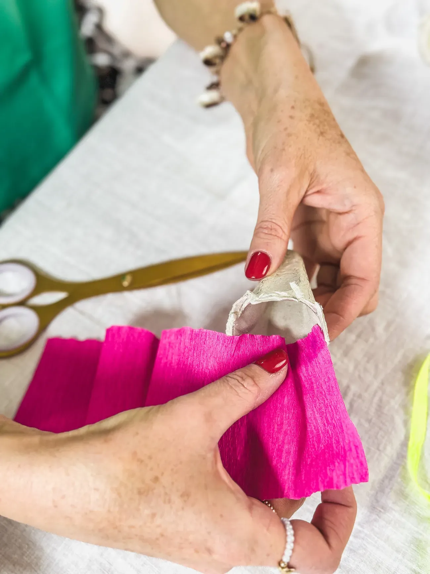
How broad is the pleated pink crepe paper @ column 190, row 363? 6.4 cm
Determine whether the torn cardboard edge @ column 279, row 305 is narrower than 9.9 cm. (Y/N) Y
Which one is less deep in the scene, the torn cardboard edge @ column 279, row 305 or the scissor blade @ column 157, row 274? the torn cardboard edge
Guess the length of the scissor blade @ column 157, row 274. 11.7 cm
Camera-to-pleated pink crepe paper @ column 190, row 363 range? 29.8 cm
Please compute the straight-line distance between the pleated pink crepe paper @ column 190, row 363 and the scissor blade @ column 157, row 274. 10.1 cm
